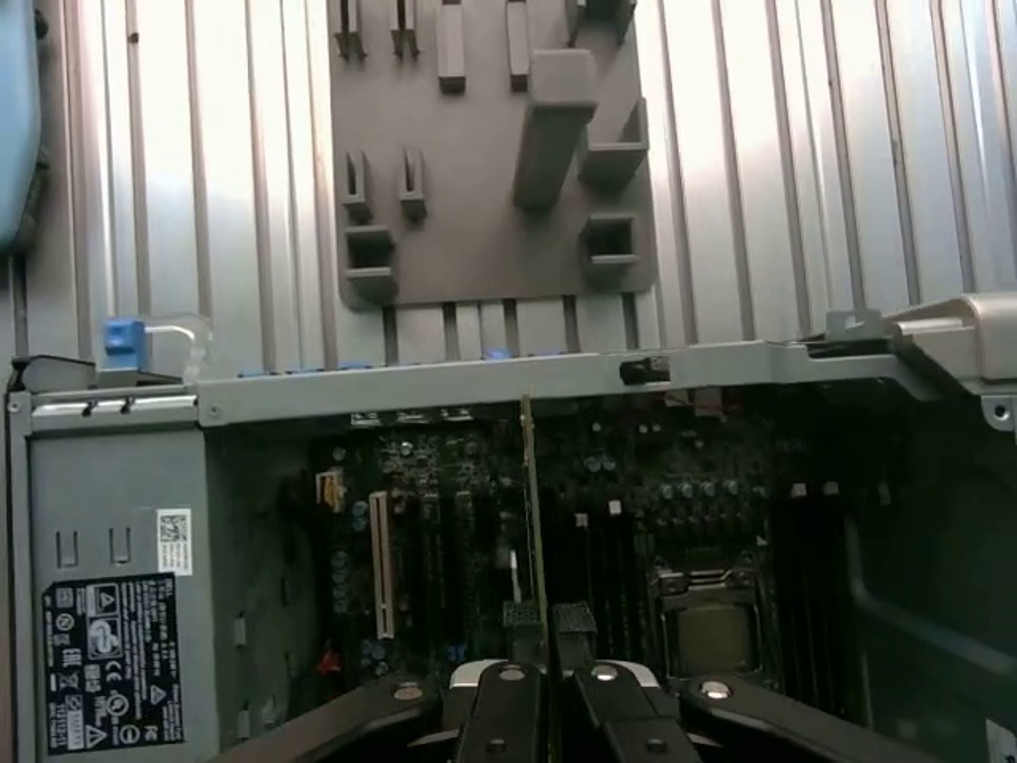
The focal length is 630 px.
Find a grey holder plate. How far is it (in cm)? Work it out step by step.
Pixel: (433, 226)
Opposite edges: (333, 154), (643, 143)
Apparent size = sqrt((643 - 333)^2 + (154 - 143)^2) = 310 px
Real size: about 19.2 cm
Distance from the camera = focal length * real size / apparent size = 630 * 19.2 / 310 = 39.0 cm
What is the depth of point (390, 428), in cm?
38.9
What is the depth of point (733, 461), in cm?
39.7
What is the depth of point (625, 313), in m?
0.421
